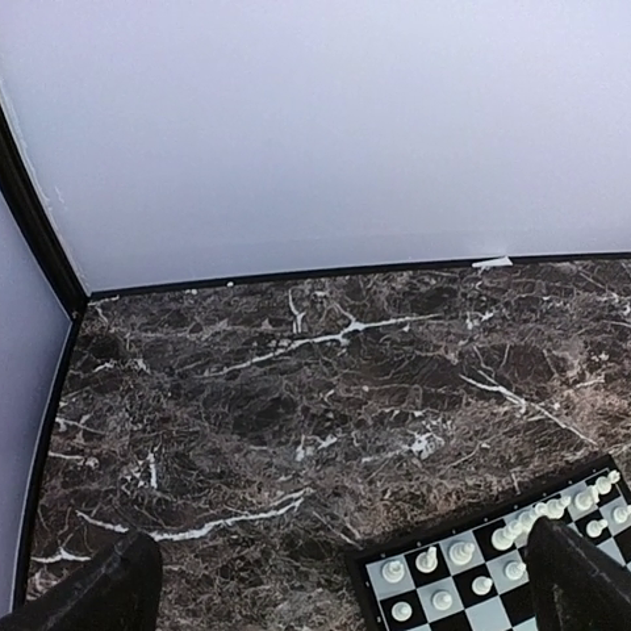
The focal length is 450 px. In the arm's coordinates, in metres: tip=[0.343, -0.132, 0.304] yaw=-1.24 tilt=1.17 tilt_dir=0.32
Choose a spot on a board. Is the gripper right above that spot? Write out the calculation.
Board: at (505, 607)
Going straight down, the gripper lands at: (336, 629)
Gap right in the picture ≈ 0.138 m
Gap up in the picture ≈ 0.005 m
Picture right, in the arm's axes = (cos(yaw), sin(yaw)) = (cos(-1.24), sin(-1.24)) = (0.325, -0.946)
Picture up, in the arm's axes = (-sin(yaw), cos(yaw)) = (0.946, 0.325)
Move = gap right · picture right + gap up · picture up = 0.138 · (0.325, -0.946) + 0.005 · (0.946, 0.325) = (0.050, -0.129) m
New position = tip + move = (0.343, -0.132) + (0.050, -0.129) = (0.393, -0.261) m
Length of the move = √(0.050² + (-0.129)²) = 0.138 m
Lined up (within 0.02 m)? 0.138 ≥ 0.02, so no
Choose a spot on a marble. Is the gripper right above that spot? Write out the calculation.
Marble: at (271, 426)
Going straight down, the gripper lands at: (336, 629)
Gap right in the picture ≈ -0.065 m
Gap up in the picture ≈ 0.197 m
Picture right, in the arm's axes = (cos(yaw), sin(yaw)) = (cos(-1.24), sin(-1.24)) = (0.325, -0.946)
Picture up, in the arm's axes = (-sin(yaw), cos(yaw)) = (0.946, 0.325)
Move = gap right · picture right + gap up · picture up = -0.065 · (0.325, -0.946) + 0.197 · (0.946, 0.325) = (0.165, 0.126) m
New position = tip + move = (0.343, -0.132) + (0.165, 0.126) = (0.508, -0.006) m
Length of the move = √(0.165² + 0.126²) = 0.208 m
Lined up (within 0.02 m)? 0.208 ≥ 0.02, so no
